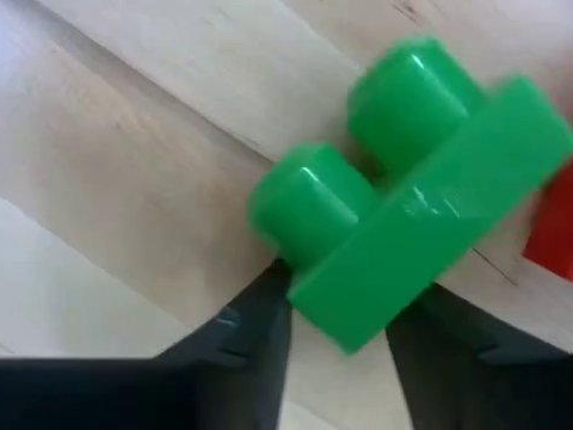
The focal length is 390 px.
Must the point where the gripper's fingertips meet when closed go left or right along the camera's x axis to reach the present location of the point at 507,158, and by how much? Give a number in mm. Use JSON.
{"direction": "right", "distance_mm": 25}

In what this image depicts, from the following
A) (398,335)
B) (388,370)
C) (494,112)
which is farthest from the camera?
(388,370)

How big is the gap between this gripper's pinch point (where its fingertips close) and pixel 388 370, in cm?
3.2

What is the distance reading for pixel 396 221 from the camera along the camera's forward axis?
0.073 meters

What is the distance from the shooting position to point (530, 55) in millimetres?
96

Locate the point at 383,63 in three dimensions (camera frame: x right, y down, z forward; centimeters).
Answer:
(2.0, -3.1, 7.8)

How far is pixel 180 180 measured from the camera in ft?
0.350

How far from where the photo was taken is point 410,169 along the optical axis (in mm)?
77

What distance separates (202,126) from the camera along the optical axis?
0.104 meters

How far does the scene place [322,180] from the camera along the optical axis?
0.077 meters

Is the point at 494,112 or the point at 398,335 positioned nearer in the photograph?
the point at 494,112

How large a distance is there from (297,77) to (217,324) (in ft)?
0.213

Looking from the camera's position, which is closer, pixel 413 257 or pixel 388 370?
pixel 413 257

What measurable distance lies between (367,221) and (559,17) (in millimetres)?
77

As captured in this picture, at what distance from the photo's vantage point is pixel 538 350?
0.191 ft

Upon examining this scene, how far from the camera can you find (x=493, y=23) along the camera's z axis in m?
0.095

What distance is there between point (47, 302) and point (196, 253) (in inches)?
1.82

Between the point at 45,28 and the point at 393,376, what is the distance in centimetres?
13.4

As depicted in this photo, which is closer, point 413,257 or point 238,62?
point 413,257

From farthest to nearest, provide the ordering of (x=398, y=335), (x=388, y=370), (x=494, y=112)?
1. (x=388, y=370)
2. (x=398, y=335)
3. (x=494, y=112)

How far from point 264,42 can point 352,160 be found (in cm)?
3.8

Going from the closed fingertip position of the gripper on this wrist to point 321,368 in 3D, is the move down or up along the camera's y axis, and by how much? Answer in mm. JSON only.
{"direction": "down", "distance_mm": 27}

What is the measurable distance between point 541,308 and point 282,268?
7.6 cm

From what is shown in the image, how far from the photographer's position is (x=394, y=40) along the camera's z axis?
0.319 feet

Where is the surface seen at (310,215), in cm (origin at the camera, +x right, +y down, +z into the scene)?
(0.5, 0.0, 7.8)

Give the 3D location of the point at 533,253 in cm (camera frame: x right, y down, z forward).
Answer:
(6.5, 1.0, 9.9)

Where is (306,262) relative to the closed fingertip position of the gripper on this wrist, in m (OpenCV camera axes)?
(-0.012, -0.008, -0.026)
